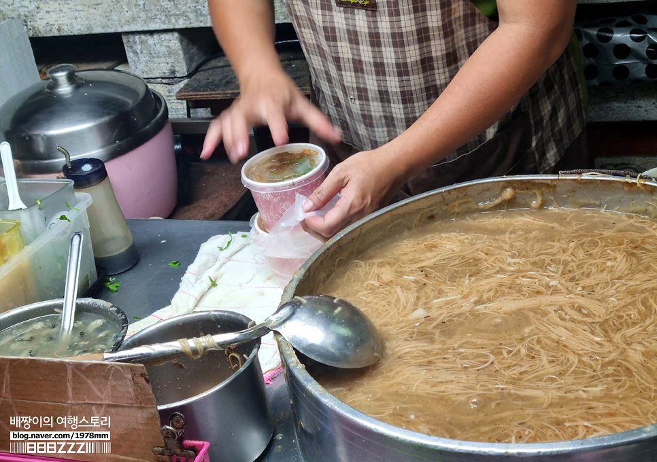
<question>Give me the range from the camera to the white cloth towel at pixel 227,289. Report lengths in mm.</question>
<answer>1375 mm</answer>
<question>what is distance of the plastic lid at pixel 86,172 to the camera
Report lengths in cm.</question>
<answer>142.0 cm</answer>
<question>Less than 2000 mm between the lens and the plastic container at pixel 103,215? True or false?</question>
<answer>true</answer>
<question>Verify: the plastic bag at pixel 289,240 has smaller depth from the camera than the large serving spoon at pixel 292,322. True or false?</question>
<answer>false</answer>
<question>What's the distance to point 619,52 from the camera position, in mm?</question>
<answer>1810 mm</answer>
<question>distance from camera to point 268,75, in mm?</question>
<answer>1399 mm</answer>
